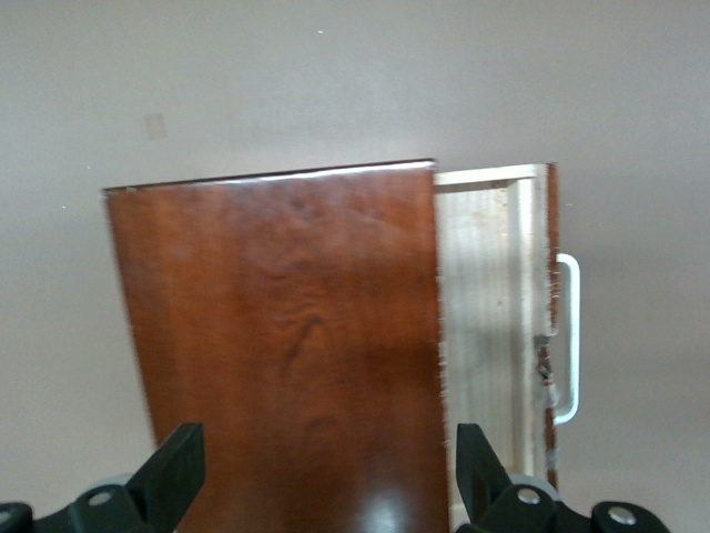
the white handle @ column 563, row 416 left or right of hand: Right.
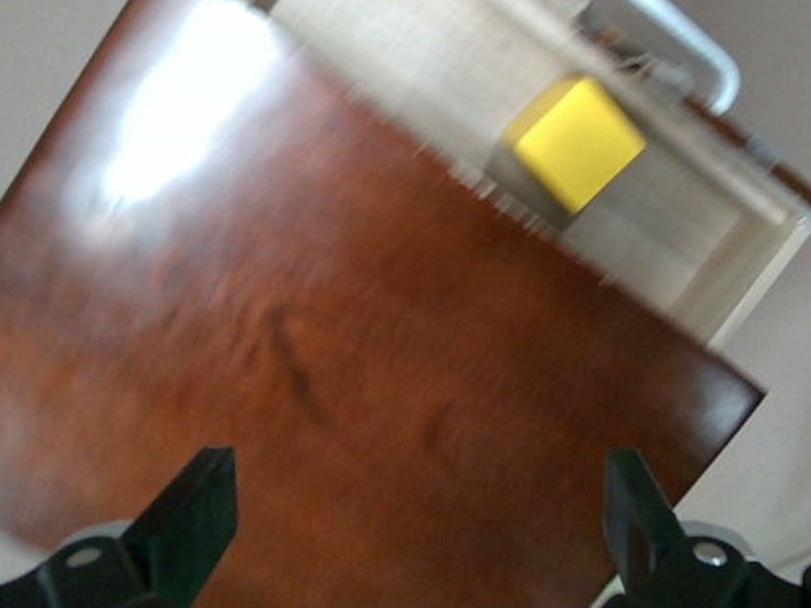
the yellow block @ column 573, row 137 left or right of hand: Right.
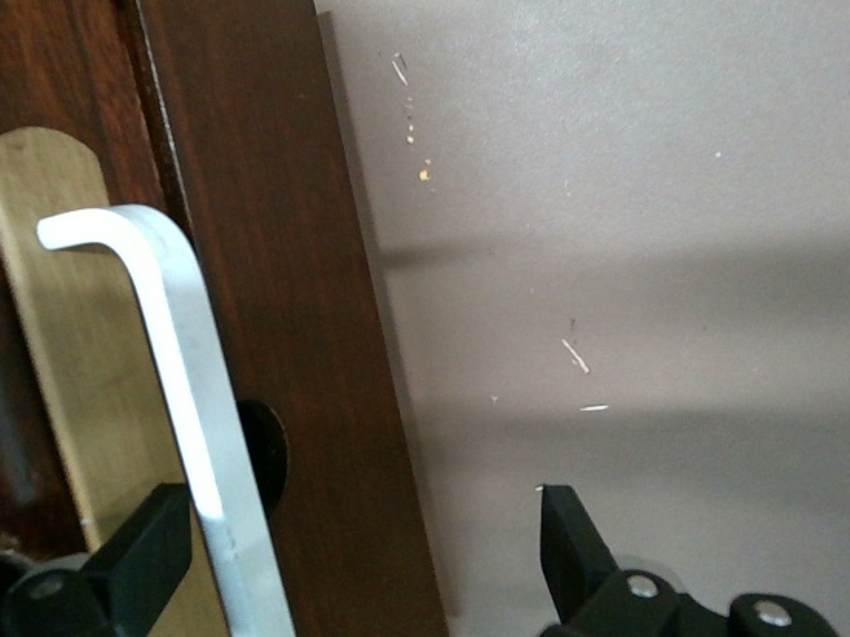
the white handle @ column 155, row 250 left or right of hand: Left.
